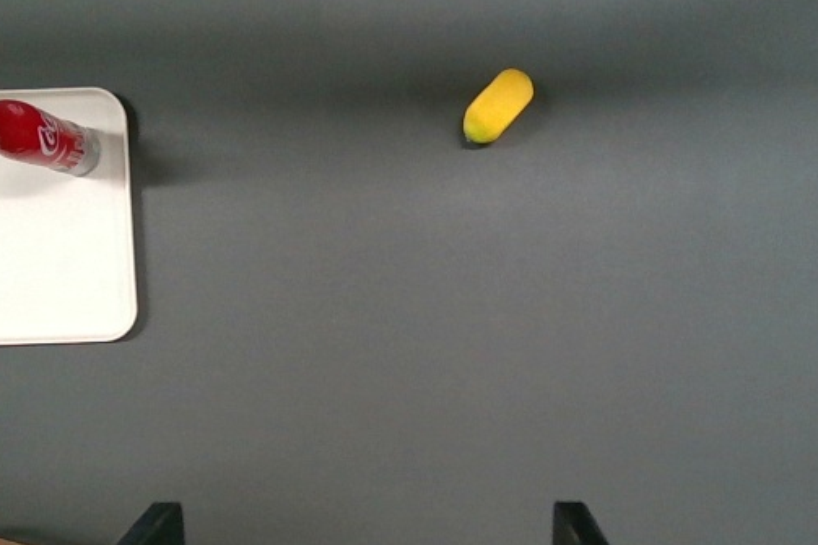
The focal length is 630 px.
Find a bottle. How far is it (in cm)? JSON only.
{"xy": [20, 130], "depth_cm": 52.8}
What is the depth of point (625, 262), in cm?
68.0
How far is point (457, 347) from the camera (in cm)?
68.1
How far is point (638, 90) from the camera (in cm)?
67.0
